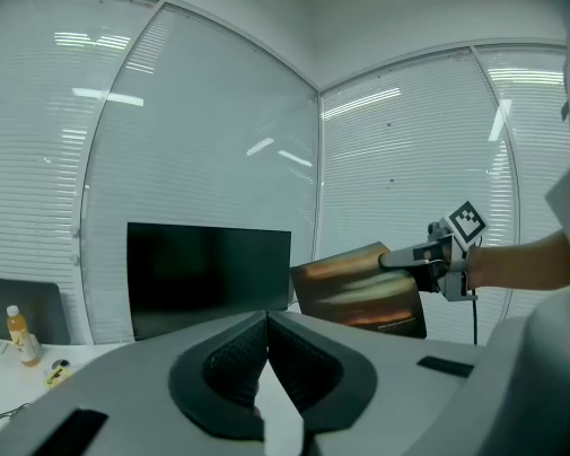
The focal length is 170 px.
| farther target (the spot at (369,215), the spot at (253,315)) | the spot at (369,215) |
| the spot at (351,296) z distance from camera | 29cm |
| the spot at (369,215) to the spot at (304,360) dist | 106cm |
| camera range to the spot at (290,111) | 102cm |
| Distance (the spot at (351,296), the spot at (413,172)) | 91cm |
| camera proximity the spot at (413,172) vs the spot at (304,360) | the spot at (304,360) |
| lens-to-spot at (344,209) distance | 111cm |
